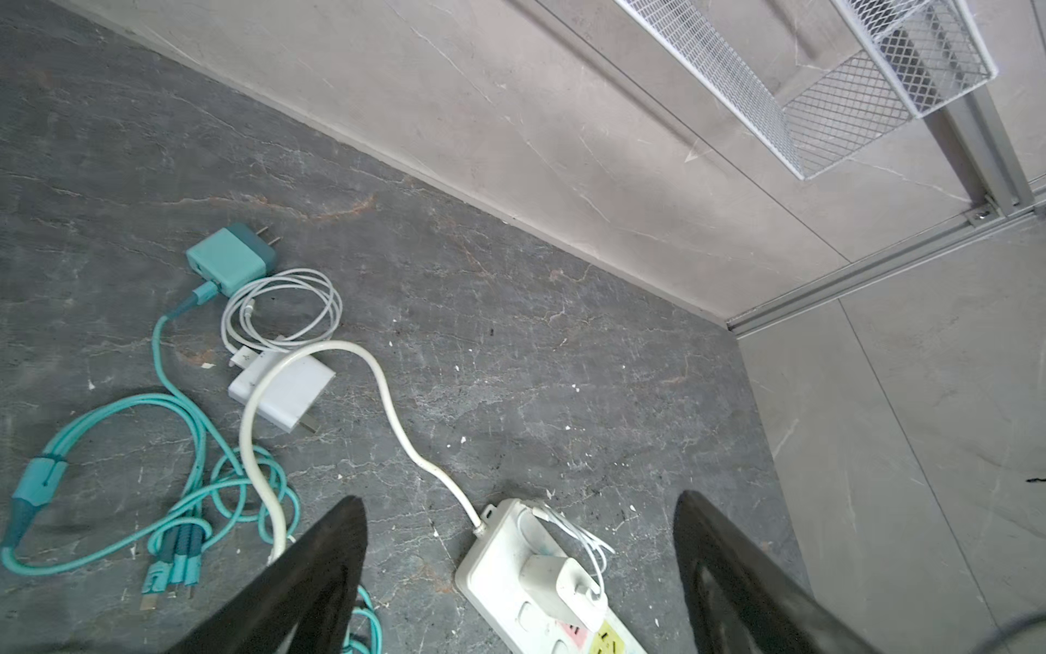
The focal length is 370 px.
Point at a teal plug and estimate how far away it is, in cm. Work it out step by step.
Position in the image: (230, 264)
Endpoints: (216, 232), (247, 283)
Size in pixels = √((247 − 216)² + (283 − 232)²) = 60 px
True size ≈ 4.6 cm
Distance from the camera = focal length × true size / size in pixels = 370 × 4.6 / 60 = 28.4 cm
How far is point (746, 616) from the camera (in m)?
0.067
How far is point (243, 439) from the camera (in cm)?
24.5
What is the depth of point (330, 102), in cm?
41.9
